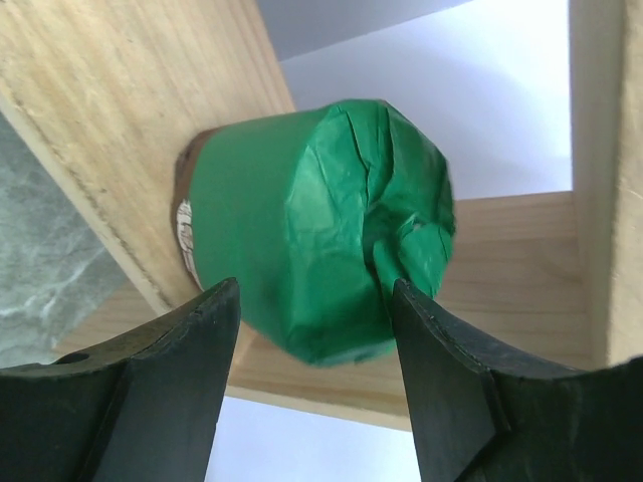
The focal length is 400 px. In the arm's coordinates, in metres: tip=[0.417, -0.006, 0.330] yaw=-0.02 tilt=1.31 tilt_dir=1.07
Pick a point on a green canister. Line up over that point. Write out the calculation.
Green canister: pixel (311, 221)
Where the gripper would land: (314, 287)
Offset right in the picture ≈ -0.010 m
Offset up in the picture ≈ 0.024 m
Picture right, in the arm's axes = (cos(yaw), sin(yaw)) = (cos(-0.02), sin(-0.02)) = (1.000, -0.020)
Picture up, in the arm's axes = (-sin(yaw), cos(yaw)) = (0.020, 1.000)
Move = offset right · picture right + offset up · picture up = -0.010 · (1.000, -0.020) + 0.024 · (0.020, 1.000) = (-0.010, 0.024) m
Target = tip + move = (0.417, -0.006) + (-0.010, 0.024) = (0.407, 0.018) m
Length of the move = √((-0.010)² + 0.024²) = 0.026 m
Lined up already (within 0.02 m)? 0.026 ≥ 0.02, so no
